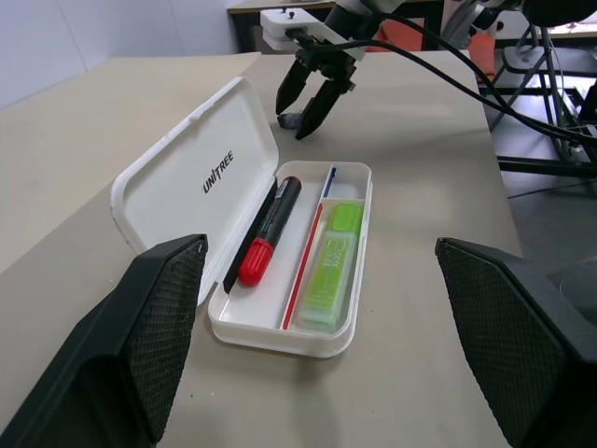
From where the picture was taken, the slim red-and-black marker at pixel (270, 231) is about twenty-eight centimetres away.
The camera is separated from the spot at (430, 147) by thirty-nine centimetres.
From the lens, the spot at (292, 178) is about thirty-four centimetres away.
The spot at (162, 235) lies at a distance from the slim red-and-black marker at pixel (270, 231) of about nine centimetres.
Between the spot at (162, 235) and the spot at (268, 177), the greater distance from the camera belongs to the spot at (268, 177).
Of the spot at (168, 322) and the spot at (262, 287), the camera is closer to the spot at (168, 322).
